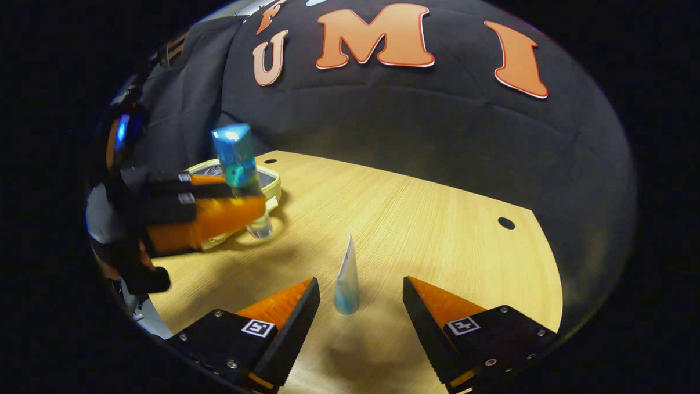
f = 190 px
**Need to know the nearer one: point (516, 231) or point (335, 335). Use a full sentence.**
Looking at point (516, 231) and point (335, 335), what sits nearer the lens is point (335, 335).

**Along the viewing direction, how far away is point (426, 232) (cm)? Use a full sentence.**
Seen from the camera, point (426, 232) lies at a depth of 34.8 centimetres.

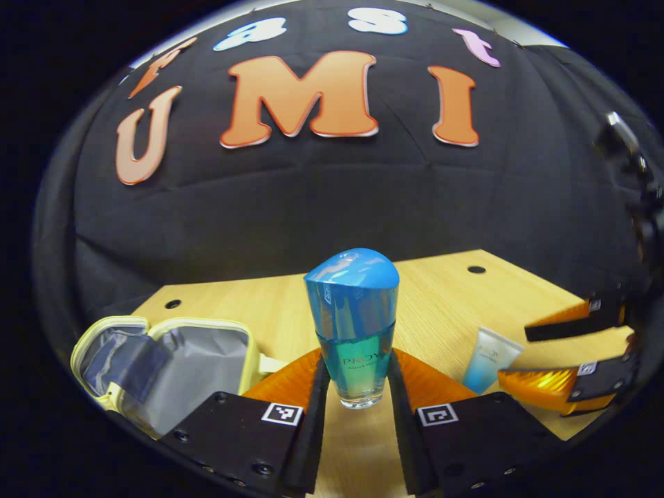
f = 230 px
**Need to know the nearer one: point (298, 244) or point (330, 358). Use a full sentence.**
Looking at point (298, 244) and point (330, 358), what sits nearer the lens is point (330, 358).

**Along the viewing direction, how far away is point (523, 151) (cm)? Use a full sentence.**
Seen from the camera, point (523, 151) lies at a depth of 46.7 centimetres.

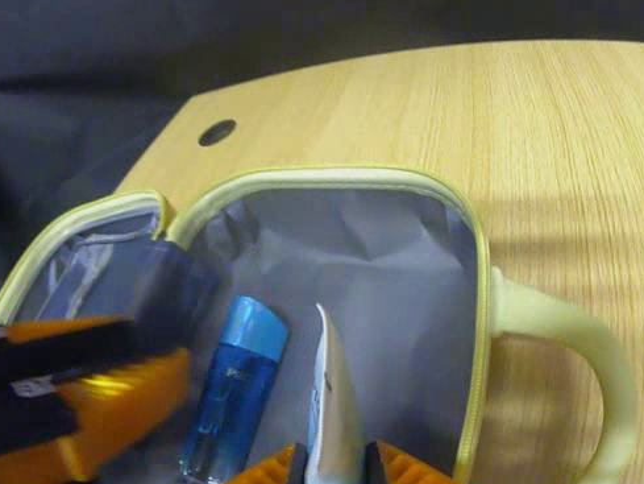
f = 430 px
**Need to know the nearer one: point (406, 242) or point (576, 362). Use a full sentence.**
Looking at point (406, 242) and point (576, 362), what sits nearer the lens is point (576, 362).

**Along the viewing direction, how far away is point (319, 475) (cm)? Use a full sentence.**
Seen from the camera, point (319, 475) lies at a depth of 10.7 centimetres.

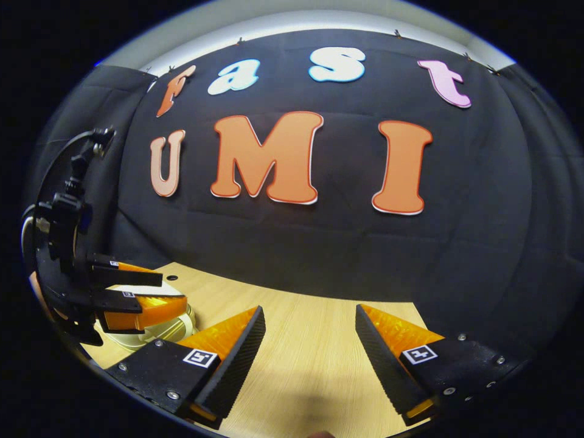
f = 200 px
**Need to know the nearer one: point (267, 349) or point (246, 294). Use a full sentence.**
Looking at point (267, 349) and point (246, 294), what sits nearer the lens is point (267, 349).

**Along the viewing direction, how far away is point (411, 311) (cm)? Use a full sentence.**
Seen from the camera, point (411, 311) lies at a depth of 51.5 centimetres.

